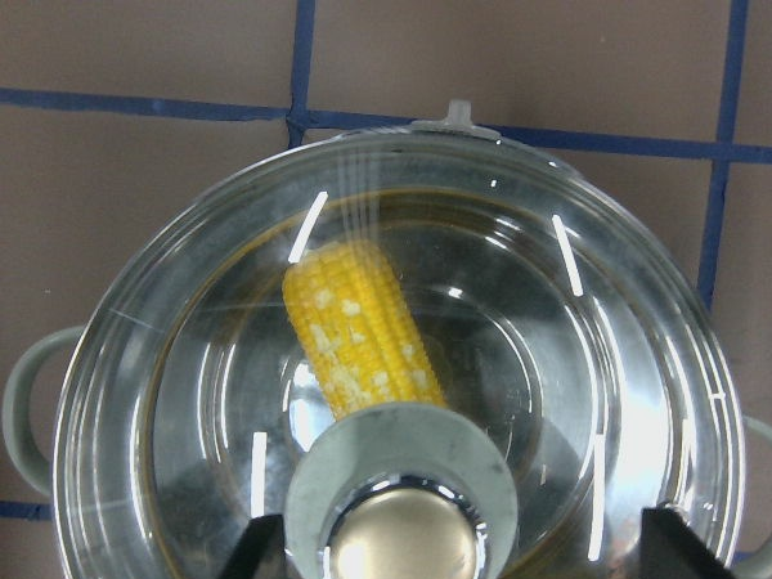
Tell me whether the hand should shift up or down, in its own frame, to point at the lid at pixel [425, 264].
Up.
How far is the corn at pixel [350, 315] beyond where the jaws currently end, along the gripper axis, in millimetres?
90 millimetres.
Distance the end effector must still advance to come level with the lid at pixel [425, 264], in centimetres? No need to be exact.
11 centimetres.
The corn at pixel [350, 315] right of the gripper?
Nope.
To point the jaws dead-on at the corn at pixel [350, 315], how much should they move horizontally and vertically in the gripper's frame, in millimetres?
Left by 38 millimetres; up by 45 millimetres.
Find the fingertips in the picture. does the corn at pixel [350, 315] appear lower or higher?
Higher.
